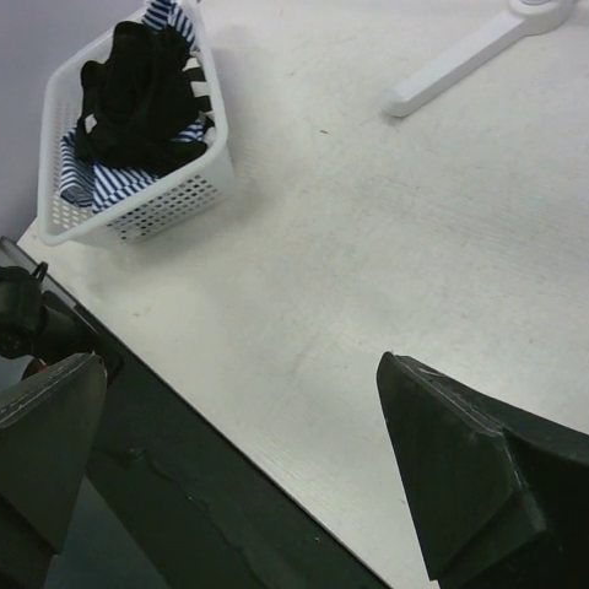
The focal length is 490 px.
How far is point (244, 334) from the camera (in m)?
0.515
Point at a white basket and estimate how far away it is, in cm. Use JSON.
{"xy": [199, 184], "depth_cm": 54.5}
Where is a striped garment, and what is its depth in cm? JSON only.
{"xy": [98, 187], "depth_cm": 56.5}
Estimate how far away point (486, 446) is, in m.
0.086
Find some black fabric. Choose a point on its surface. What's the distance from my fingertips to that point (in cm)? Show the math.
Where the fingertips would meet: at (232, 353), depth ≈ 14.9 cm
Black fabric: at (139, 98), depth ≈ 56.1 cm
Forward = object depth − fingertip depth = 56.1 − 14.9 = 41.2 cm
Right of the fingertips ≈ -11.7 cm
Down from the fingertips ≈ -24.5 cm
Distance = √(forward² + right² + down²) = √(41.2² + (-11.7)² + (-24.5)²) = 49.3 cm
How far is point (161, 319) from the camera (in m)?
0.577
